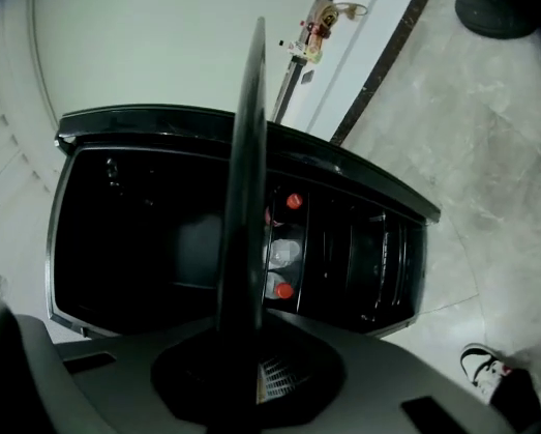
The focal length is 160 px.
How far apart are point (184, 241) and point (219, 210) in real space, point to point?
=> Around 16.7 cm.
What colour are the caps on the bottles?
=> The bottle caps are red.
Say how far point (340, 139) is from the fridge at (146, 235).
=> Around 148.0 cm.
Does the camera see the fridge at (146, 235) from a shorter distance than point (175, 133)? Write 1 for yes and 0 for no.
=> 0
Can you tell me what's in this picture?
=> A wrist or gripper camera looks down at an open black, fridge-like unit with a couple of capped bottles inside, and someone's shoe is visible off to the side.
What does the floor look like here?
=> Pale grey, marble-look tiles.
